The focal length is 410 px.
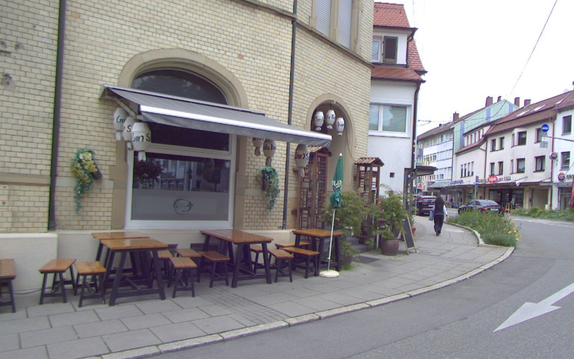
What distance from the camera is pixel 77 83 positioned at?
274 inches

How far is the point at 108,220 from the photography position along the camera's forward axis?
7189 mm

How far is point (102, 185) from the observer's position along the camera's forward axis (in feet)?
23.4

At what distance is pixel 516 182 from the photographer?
4430 centimetres

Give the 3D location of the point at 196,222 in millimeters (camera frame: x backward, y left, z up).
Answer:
(-8105, 1777, -817)

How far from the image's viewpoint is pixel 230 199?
8454mm

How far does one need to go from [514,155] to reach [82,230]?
47.6 m

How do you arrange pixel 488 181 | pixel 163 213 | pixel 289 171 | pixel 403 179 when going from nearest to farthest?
pixel 163 213
pixel 289 171
pixel 403 179
pixel 488 181

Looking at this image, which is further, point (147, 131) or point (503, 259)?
point (503, 259)

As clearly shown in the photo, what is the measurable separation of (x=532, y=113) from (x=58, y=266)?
4842 centimetres

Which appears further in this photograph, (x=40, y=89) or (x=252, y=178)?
(x=252, y=178)

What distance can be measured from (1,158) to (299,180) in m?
5.80

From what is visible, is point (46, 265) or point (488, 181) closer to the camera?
point (46, 265)

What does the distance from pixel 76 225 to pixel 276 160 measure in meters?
4.08

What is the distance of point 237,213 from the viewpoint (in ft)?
28.1

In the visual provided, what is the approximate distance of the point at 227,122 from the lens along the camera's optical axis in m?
5.57

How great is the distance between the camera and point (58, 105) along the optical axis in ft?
22.2

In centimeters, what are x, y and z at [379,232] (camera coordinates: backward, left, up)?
(-1076, -246, -136)

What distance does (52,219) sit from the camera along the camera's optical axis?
22.1 feet

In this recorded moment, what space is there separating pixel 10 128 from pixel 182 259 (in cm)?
344

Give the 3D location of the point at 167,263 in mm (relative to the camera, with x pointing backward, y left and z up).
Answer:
(-7676, 2231, -1510)

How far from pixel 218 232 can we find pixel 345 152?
4.76m

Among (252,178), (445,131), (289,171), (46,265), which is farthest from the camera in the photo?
(445,131)
